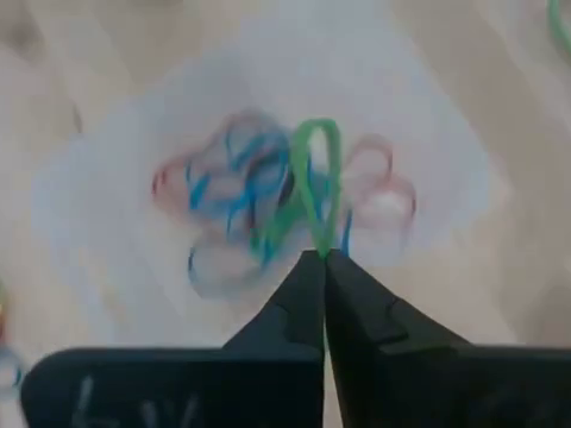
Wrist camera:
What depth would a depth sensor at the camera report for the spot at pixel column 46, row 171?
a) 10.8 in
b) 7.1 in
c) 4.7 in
a
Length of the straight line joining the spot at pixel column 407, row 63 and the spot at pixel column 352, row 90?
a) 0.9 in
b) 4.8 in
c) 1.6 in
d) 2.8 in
c
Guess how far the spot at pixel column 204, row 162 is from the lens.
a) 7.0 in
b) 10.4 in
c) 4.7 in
b
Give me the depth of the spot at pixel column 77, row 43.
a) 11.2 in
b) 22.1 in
a
